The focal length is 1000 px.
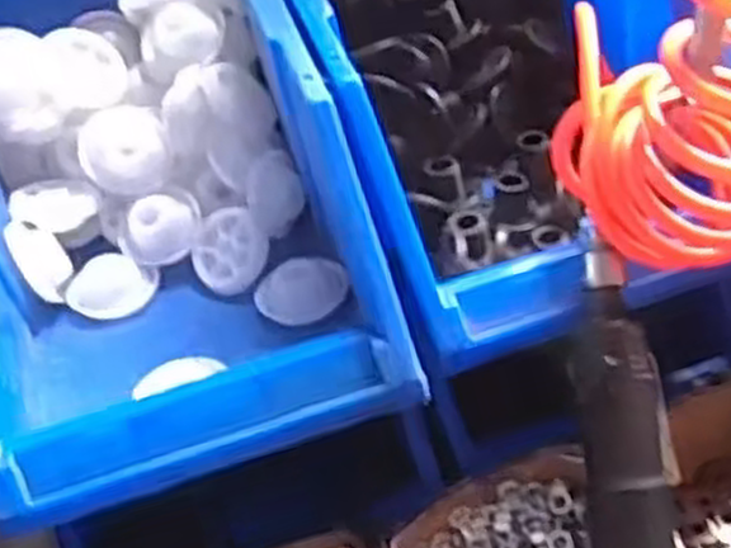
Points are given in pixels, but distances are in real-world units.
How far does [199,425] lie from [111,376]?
0.115 m

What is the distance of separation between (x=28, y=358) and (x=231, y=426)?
0.168 m

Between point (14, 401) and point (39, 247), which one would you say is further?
point (39, 247)

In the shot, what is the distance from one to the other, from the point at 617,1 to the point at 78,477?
1.286 ft

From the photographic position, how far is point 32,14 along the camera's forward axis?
0.657 meters

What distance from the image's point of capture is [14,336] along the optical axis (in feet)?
1.800

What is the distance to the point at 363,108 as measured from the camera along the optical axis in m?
0.483

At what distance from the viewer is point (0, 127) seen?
63.0 cm

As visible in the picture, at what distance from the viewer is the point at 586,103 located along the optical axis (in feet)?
1.599

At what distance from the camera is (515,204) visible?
588 mm

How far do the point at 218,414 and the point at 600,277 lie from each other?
188 millimetres

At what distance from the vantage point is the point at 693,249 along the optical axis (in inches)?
17.14

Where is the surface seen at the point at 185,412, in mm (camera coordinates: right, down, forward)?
(-77, 63, 460)

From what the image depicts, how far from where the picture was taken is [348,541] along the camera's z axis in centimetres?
51.3

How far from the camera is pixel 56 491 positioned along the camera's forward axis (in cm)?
45.6

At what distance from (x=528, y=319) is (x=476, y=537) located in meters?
0.131

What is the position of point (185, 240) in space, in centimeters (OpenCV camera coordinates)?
(-9.9, -1.7, 60.6)

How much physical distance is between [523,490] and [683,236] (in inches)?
6.93

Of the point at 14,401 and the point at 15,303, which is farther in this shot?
the point at 15,303

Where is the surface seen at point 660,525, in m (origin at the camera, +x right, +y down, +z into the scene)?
(0.139, 0.119, 0.447)
